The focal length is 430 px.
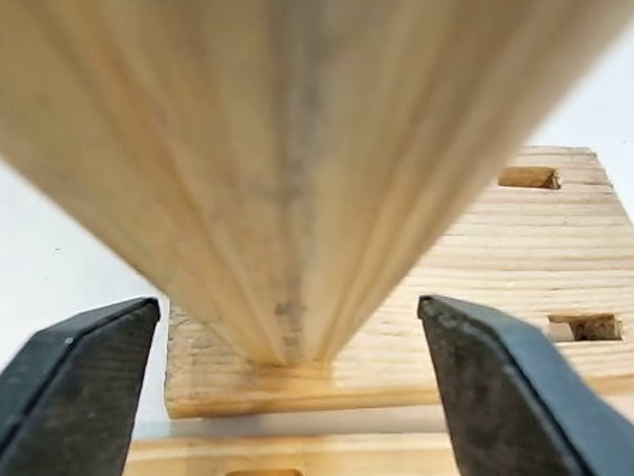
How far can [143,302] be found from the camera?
91 millimetres

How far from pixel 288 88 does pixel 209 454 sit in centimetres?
13.4

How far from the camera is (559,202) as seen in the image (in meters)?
0.197

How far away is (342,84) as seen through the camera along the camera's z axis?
0.038 meters

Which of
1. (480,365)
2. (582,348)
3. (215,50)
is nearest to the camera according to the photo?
(215,50)

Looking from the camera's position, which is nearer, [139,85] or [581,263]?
[139,85]

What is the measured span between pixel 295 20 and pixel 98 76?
0.018 m

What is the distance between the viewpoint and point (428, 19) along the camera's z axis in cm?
4.4

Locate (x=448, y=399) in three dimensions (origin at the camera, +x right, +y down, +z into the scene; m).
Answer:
(0.027, 0.033, 0.085)

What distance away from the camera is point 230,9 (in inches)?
1.29

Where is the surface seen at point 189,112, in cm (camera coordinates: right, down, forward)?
(-1.1, -1.1, 3.8)

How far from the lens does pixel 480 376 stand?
7.1cm

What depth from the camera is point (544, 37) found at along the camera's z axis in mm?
52

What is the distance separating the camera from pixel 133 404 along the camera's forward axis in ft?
0.280

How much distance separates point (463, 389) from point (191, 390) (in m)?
0.097

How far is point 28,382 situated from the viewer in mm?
59

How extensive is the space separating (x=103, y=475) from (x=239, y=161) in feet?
0.213

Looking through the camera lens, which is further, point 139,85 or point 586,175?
point 586,175

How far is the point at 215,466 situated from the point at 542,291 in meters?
0.139

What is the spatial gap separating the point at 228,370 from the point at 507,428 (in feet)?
0.339

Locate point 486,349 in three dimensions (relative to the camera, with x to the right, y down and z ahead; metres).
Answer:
(0.028, 0.018, 0.070)

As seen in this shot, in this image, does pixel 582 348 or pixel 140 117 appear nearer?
pixel 140 117

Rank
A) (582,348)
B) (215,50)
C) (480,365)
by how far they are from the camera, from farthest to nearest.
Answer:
(582,348), (480,365), (215,50)
